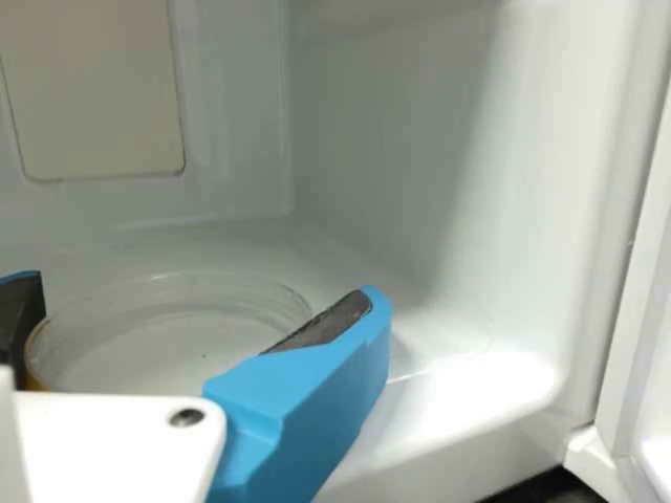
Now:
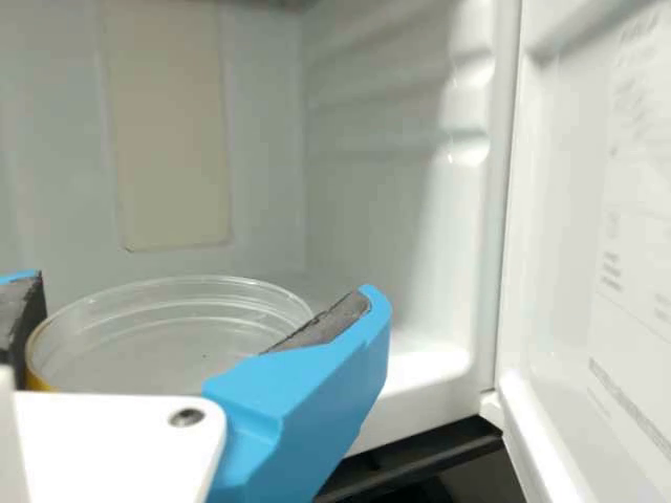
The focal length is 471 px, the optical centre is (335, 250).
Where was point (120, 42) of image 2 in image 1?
out of view
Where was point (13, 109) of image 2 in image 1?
out of view
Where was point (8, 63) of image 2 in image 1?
out of view
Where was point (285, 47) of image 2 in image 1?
out of view
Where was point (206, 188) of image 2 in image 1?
[147, 54]
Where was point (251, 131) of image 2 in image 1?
out of view
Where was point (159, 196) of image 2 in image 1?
[77, 67]
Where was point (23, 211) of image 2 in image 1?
out of view
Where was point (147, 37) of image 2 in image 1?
out of view
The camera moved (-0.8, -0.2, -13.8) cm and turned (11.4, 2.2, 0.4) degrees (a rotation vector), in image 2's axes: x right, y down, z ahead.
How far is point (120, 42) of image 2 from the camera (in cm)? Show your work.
Match in image 1: out of view, so can't triangulate
Depth ≈ 40.7 cm
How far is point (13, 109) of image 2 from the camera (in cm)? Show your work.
Match in image 1: out of view, so can't triangulate
Depth ≈ 38.8 cm
